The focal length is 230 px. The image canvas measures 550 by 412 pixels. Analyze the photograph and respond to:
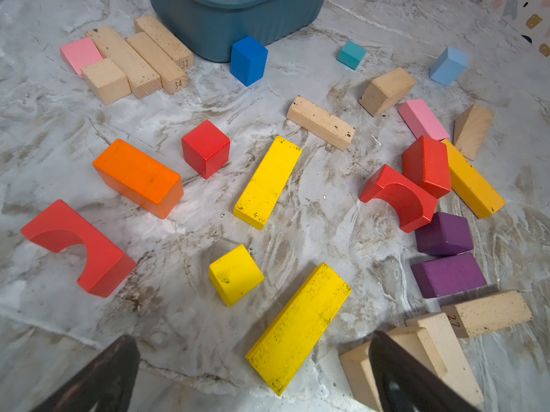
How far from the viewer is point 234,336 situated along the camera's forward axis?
6.29 inches

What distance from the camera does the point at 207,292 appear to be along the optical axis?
0.166 meters

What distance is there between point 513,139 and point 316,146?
0.302 meters

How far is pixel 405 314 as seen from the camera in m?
0.202

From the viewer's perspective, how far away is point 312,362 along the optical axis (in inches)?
6.60

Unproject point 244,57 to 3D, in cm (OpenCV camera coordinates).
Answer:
(-3.3, -14.4, 24.2)

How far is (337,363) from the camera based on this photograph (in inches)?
6.78

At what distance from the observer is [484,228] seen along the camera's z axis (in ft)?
0.873

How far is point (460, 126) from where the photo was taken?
318 mm

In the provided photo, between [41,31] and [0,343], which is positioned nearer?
[0,343]

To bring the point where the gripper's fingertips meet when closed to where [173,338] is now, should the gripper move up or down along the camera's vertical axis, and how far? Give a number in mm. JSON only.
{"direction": "down", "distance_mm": 31}

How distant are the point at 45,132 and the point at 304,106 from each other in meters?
0.241

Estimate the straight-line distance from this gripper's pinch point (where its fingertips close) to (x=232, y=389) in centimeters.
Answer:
8.3

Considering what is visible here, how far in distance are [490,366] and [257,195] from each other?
232 mm

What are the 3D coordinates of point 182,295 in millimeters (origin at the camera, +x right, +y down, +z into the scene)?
(-68, 61, 161)

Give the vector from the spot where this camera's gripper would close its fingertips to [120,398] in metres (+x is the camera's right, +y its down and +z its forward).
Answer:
(-0.047, 0.011, -0.017)

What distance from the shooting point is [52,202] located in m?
0.162

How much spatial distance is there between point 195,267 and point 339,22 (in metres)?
0.400

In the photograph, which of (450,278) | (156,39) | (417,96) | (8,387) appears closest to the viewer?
(8,387)

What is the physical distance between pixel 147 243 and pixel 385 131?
284 mm

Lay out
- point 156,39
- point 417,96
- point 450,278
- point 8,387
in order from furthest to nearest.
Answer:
point 417,96, point 156,39, point 450,278, point 8,387

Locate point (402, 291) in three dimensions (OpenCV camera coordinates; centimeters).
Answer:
(10.9, 7.0, 21.0)

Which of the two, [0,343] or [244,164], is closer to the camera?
[0,343]

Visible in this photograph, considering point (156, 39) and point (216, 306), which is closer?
point (216, 306)

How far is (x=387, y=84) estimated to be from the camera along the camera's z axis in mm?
283

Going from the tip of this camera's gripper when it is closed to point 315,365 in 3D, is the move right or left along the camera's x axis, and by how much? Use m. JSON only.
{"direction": "right", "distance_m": 0.037}

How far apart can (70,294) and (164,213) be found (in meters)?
0.078
